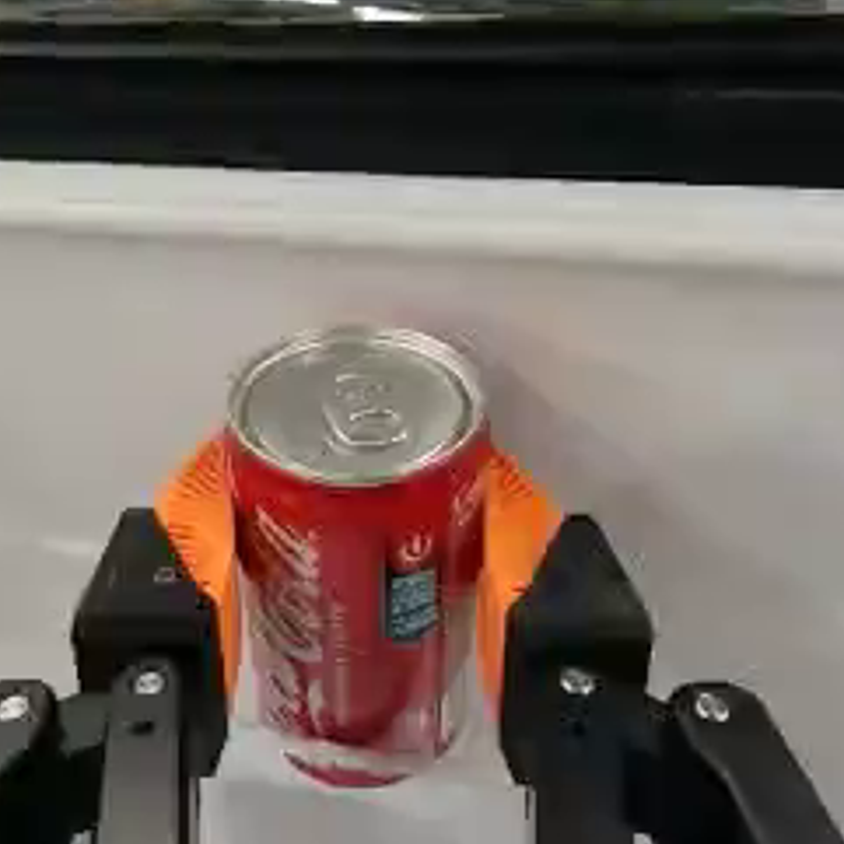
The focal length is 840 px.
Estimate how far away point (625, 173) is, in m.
0.162
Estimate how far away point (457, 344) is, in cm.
20.0
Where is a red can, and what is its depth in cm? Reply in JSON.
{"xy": [358, 579], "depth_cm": 16.8}
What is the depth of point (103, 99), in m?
0.179
